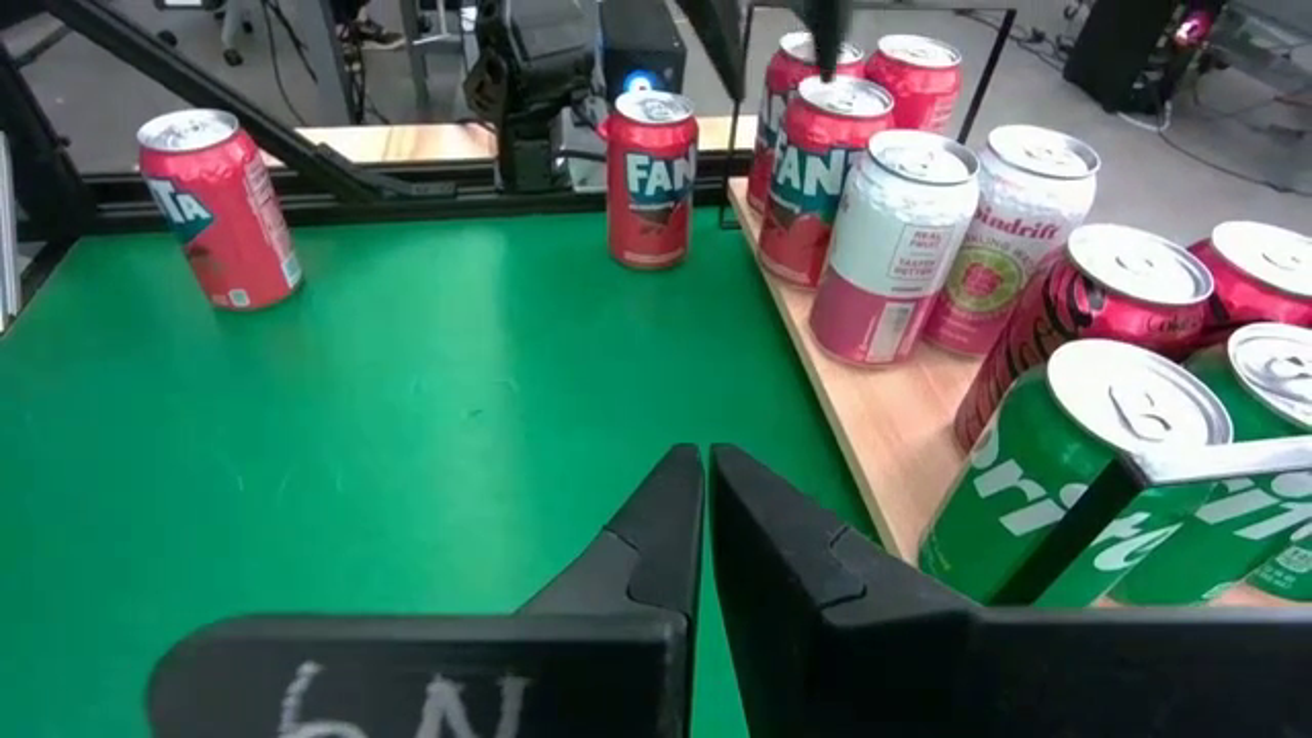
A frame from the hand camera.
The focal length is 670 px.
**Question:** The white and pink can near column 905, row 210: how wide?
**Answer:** approx. 61 mm

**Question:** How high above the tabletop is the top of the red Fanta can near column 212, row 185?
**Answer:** approx. 120 mm

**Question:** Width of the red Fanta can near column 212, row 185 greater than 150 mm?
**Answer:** no

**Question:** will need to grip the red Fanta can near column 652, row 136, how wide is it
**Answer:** approx. 60 mm

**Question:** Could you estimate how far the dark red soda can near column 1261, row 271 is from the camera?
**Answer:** approx. 267 mm

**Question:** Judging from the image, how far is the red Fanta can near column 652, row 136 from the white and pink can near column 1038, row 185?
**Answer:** approx. 234 mm

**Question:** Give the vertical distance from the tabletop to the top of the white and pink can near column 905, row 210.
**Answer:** approx. 165 mm

